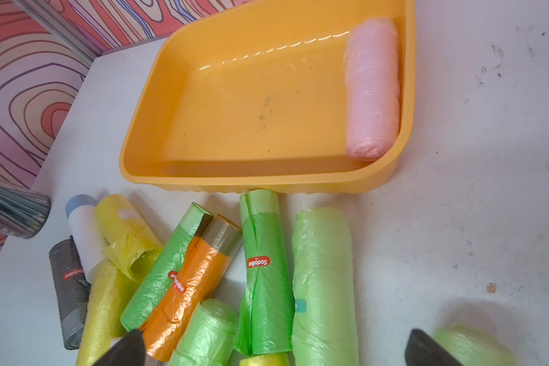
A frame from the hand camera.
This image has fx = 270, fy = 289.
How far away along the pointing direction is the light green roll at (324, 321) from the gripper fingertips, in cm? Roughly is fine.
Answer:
Approximately 9 centimetres
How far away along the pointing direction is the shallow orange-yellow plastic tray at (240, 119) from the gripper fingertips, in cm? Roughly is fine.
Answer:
Approximately 34 centimetres
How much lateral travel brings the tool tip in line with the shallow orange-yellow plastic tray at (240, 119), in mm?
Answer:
53 millimetres left
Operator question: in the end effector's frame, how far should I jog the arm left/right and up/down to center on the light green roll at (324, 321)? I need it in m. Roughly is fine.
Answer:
0.04 metres right, 0.10 metres down
